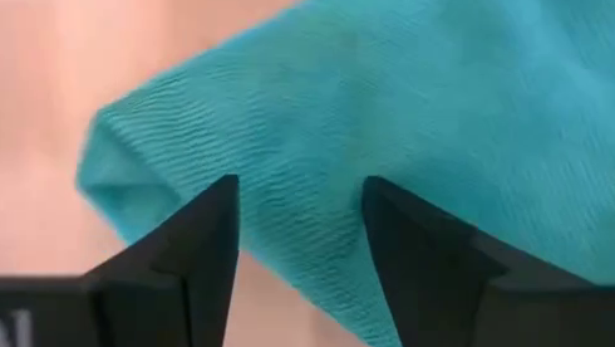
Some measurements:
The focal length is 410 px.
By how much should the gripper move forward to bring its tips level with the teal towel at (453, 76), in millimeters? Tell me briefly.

Approx. 13 millimetres.

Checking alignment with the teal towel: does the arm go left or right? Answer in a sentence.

The answer is right.

